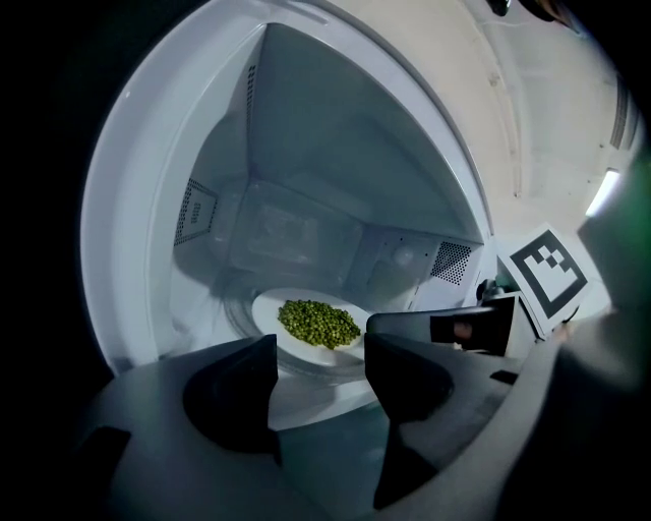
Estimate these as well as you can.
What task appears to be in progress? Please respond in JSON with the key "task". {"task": "placing food in a microwave or removing it"}
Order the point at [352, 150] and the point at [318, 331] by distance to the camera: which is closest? point at [352, 150]
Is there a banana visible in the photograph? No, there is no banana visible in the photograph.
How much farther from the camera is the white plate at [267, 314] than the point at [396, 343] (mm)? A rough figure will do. 78
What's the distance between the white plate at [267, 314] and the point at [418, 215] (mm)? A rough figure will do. 225
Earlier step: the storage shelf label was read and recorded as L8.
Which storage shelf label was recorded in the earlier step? The recorded storage shelf label was L8.
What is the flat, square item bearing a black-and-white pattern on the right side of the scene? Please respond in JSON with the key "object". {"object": "fiducial marker"}
